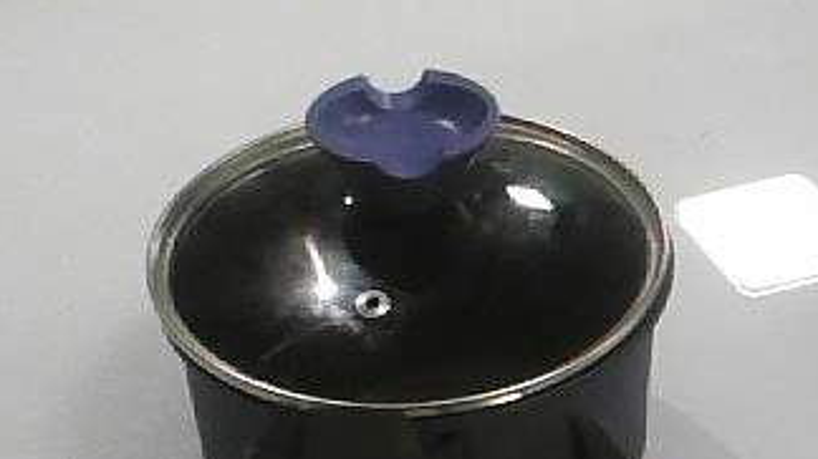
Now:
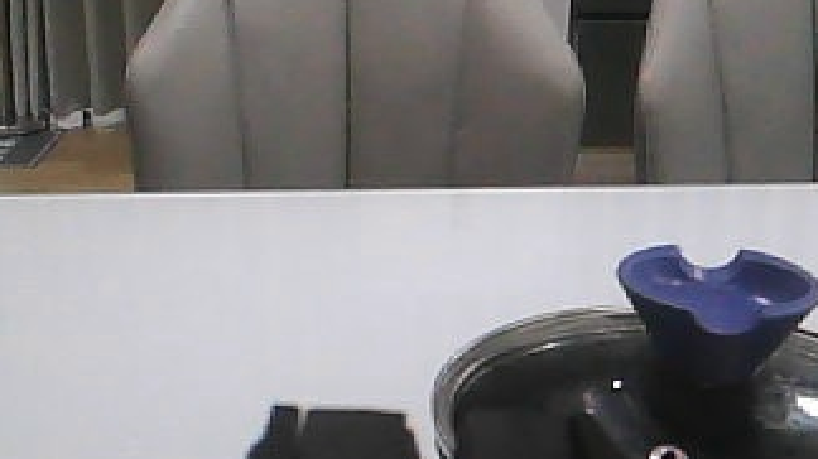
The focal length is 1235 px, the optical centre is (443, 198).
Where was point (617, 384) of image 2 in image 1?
[322, 221]
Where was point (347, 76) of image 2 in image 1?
out of view
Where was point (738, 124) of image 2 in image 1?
out of view
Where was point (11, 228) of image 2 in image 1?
out of view
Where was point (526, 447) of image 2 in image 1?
on the gripper
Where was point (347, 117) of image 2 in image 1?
out of view
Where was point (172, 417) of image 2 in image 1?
out of view
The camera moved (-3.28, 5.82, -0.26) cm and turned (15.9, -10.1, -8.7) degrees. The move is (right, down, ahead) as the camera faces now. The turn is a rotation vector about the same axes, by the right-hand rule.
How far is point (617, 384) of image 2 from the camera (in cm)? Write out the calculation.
Same point in image 1: (322, 221)
Lens distortion: small
Corrected for the turn = (322, 221) rotated by (-15.9, 10.1, 8.7) degrees = (511, 571)
Parallax in y = 571 − 384 = 187 px
Pixels from centre = 571 − 198 = 373 px
Depth = (focal length × move down − pixels from centre × move ahead) / parallax = (1235 × 5.82 − 373 × (-0.26)) / 187 = (7187.7 − (-96.98)) / 187 = 7284.68 / 187 = 39.0 cm
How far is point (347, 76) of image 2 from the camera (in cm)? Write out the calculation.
Same point in image 1: out of view, so can't triangulate
Depth by eye ≈ 135.5 cm
